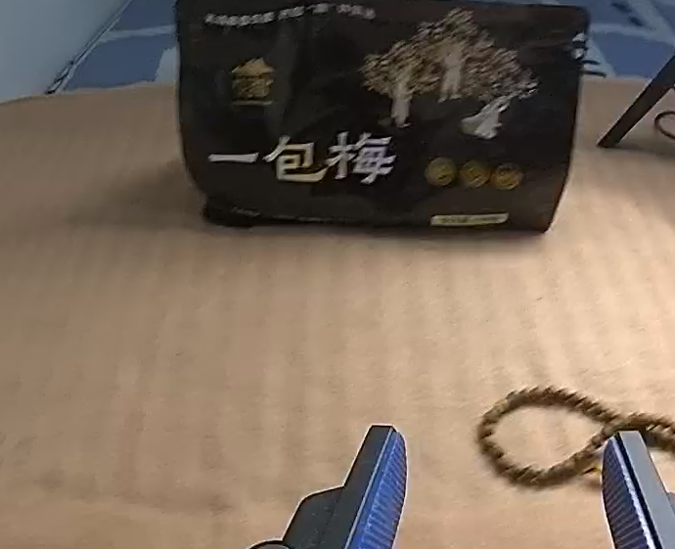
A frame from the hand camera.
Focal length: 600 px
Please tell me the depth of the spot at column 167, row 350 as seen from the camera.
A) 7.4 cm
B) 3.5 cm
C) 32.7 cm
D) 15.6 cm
C)
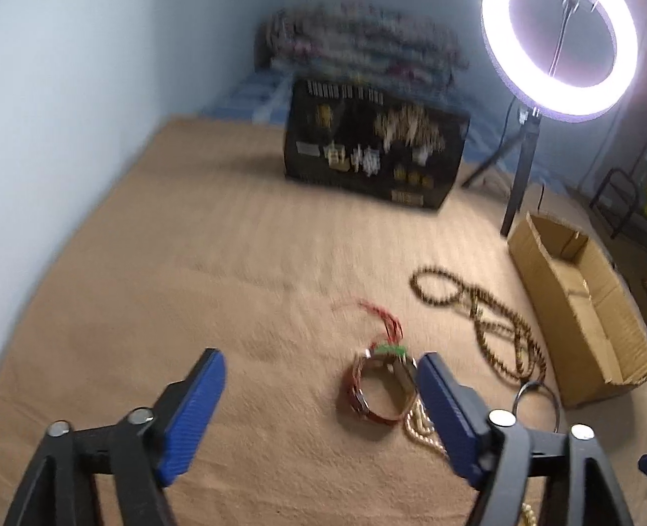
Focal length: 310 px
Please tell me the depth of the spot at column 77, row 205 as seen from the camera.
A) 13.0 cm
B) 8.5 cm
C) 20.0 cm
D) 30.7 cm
D)
